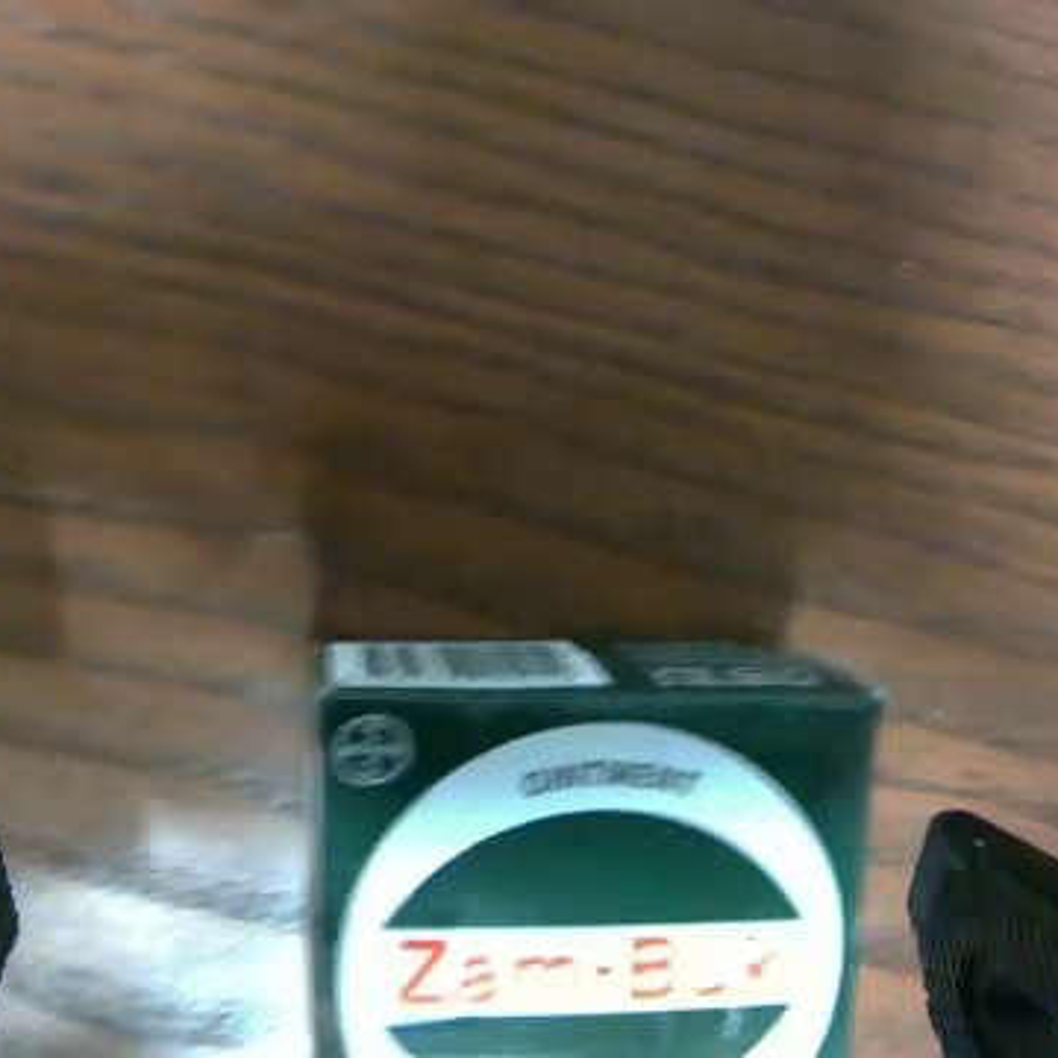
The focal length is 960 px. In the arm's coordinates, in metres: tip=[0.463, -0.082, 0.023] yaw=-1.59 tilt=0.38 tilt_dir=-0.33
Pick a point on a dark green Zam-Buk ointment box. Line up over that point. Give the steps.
Dark green Zam-Buk ointment box: at (598, 797)
Where the gripper would land: (424, 841)
Offset right in the picture ≈ 0.019 m
Offset up in the picture ≈ 0.003 m
Picture right, in the arm's axes = (cos(yaw), sin(yaw)) = (cos(-1.59), sin(-1.59)) = (-0.019, -1.000)
Picture up, in the arm's axes = (-sin(yaw), cos(yaw)) = (1.000, -0.019)
Move = offset right × picture right + offset up × picture up = 0.019 × (-0.019, -1.000) + 0.003 × (1.000, -0.019) = (0.003, -0.019) m
New position = tip + move = (0.463, -0.082) + (0.003, -0.019) = (0.466, -0.101) m
Distance to move = √(0.003² + (-0.019)²) = 0.019 m
Lined up to begin with (within 0.02 m)? 0.019 < 0.02, so yes
